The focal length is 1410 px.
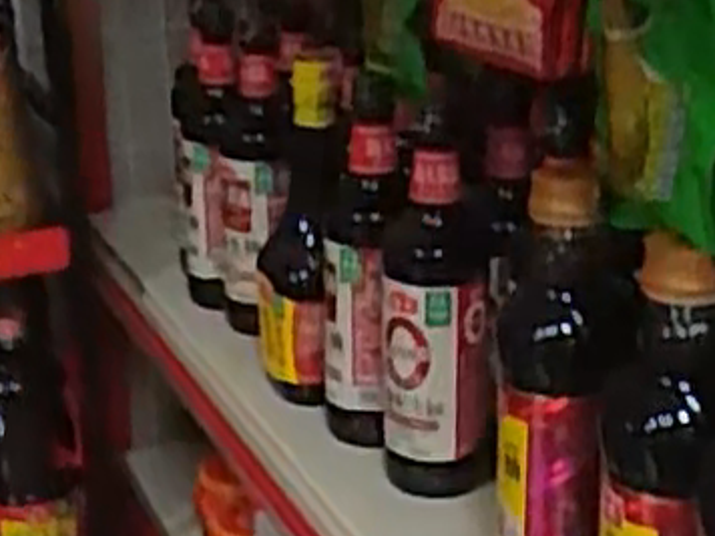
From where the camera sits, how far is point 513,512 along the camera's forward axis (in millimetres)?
824

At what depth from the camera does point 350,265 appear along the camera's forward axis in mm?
990

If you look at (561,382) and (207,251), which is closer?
(561,382)

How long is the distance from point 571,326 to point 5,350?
0.694 metres

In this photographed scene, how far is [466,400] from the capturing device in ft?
3.021

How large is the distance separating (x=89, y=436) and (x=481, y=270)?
78.2 cm

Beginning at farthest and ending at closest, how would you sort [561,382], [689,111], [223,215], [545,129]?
[223,215] → [545,129] → [561,382] → [689,111]

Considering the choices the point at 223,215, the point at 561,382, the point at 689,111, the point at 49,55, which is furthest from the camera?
the point at 49,55

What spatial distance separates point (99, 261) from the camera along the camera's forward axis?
1.335 metres

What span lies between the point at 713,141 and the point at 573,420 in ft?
0.669

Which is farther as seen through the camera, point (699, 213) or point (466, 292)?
point (466, 292)

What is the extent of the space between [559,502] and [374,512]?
0.208m

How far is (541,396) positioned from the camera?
779 mm

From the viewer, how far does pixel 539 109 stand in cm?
89.2

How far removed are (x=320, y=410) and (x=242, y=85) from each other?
28.0 cm

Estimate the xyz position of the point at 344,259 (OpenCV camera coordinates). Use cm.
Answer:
(-0.9, -0.6, 98.8)

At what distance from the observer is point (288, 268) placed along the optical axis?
1049 millimetres

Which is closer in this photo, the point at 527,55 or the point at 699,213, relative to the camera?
the point at 699,213

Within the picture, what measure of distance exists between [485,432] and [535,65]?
9.79 inches

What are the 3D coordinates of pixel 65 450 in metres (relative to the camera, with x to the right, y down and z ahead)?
(-0.303, 0.189, 1.449)

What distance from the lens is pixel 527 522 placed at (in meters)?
0.819

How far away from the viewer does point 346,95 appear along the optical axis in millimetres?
1040

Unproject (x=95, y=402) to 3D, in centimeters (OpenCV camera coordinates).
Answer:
(-29.1, 14.9, 155.5)
